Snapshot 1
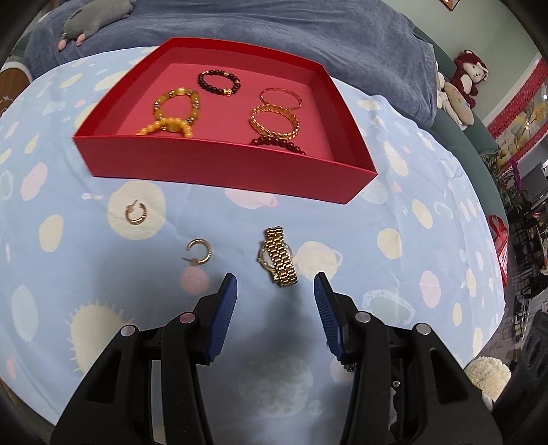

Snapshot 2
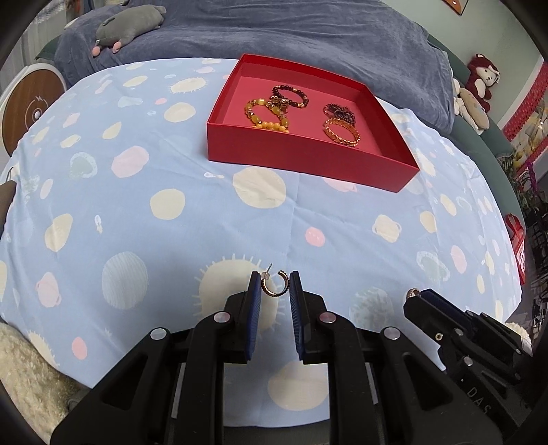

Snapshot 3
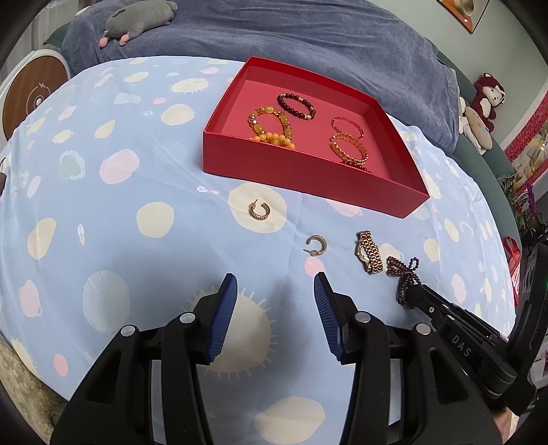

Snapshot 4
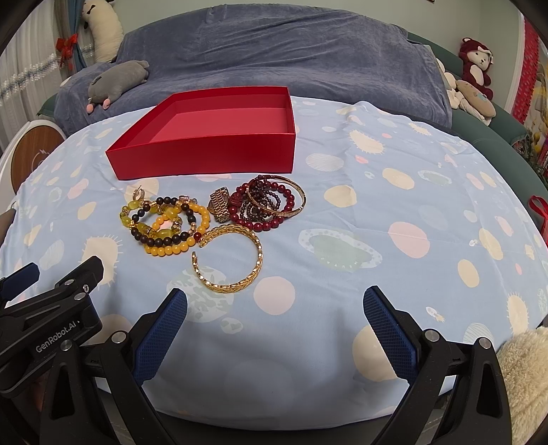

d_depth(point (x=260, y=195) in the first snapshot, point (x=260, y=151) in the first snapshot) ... 1.6 inches.
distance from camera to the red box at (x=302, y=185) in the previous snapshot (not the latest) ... 7.7 inches.
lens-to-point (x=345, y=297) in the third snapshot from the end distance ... 6.5 inches.
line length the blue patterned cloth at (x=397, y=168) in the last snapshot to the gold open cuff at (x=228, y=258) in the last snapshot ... 10.2 inches.
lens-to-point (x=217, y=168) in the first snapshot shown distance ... 5.6 inches.
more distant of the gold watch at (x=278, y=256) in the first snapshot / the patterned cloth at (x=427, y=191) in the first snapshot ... The patterned cloth.
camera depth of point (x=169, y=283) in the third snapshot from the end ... 5.6 inches.
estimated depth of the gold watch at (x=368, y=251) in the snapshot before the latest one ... 7.2 inches.
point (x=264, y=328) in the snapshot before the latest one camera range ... 5.3 inches.
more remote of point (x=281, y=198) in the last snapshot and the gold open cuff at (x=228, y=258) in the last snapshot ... Point (x=281, y=198) in the last snapshot.
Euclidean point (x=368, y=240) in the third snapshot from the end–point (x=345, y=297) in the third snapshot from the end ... 2.6 inches.
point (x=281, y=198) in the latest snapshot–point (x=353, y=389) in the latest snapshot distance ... 7.0 inches.
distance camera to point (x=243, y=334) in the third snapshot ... 5.1 inches.
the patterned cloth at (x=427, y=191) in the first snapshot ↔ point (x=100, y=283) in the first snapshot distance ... 16.4 inches.
